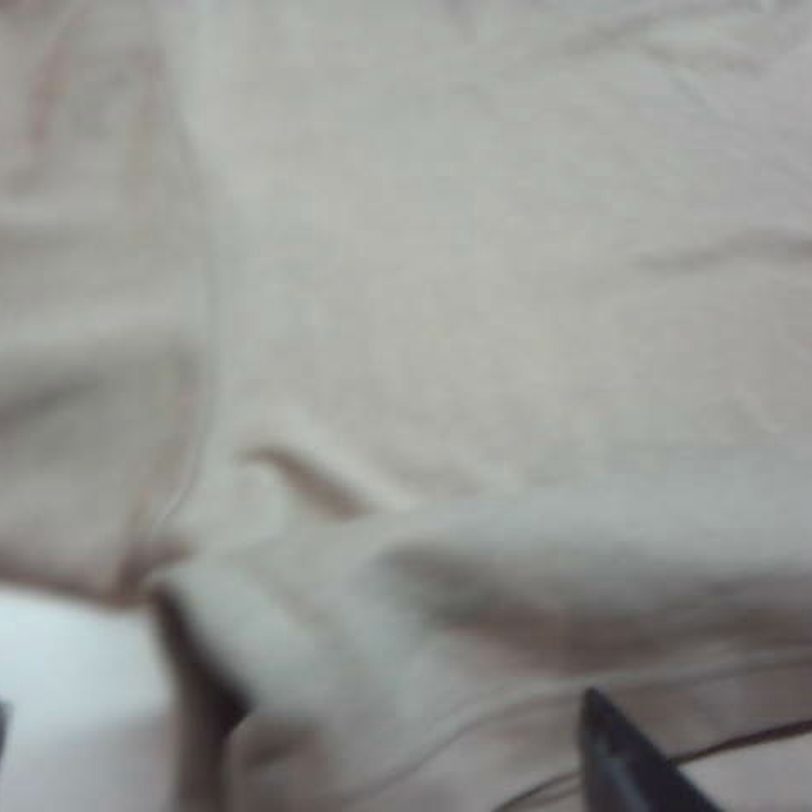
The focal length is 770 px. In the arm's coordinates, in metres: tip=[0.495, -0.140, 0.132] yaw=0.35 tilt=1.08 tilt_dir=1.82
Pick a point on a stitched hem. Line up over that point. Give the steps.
Stitched hem: at (545, 713)
Going straight down, the gripper lands at: (236, 789)
Error right in the picture ≈ 0.067 m
Error up in the picture ≈ 0.017 m
Picture right, in the arm's axes = (cos(yaw), sin(yaw)) = (cos(0.35), sin(0.35)) = (0.939, 0.343)
Picture up, in the arm's axes = (-sin(yaw), cos(yaw)) = (-0.343, 0.939)
Move = error right × picture right + error up × picture up = 0.067 × (0.939, 0.343) + 0.017 × (-0.343, 0.939) = (0.057, 0.039) m
New position = tip + move = (0.495, -0.140) + (0.057, 0.039) = (0.552, -0.101) m
Distance to move = √(0.057² + 0.039²) = 0.069 m
Lined up before the move (within 0.02 m)? 0.069 ≥ 0.02, so no
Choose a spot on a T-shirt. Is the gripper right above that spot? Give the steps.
T-shirt: at (477, 337)
Going straight down, the gripper lands at: (236, 789)
Error right in the picture ≈ 0.060 m
Error up in the picture ≈ 0.125 m
Picture right, in the arm's axes = (cos(yaw), sin(yaw)) = (cos(0.35), sin(0.35)) = (0.939, 0.343)
Picture up, in the arm's axes = (-sin(yaw), cos(yaw)) = (-0.343, 0.939)
Move = error right × picture right + error up × picture up = 0.060 × (0.939, 0.343) + 0.125 × (-0.343, 0.939) = (0.013, 0.138) m
New position = tip + move = (0.495, -0.140) + (0.013, 0.138) = (0.508, -0.002) m
Distance to move = √(0.013² + 0.138²) = 0.139 m
Lined up (within 0.02 m)? 0.139 ≥ 0.02, so no
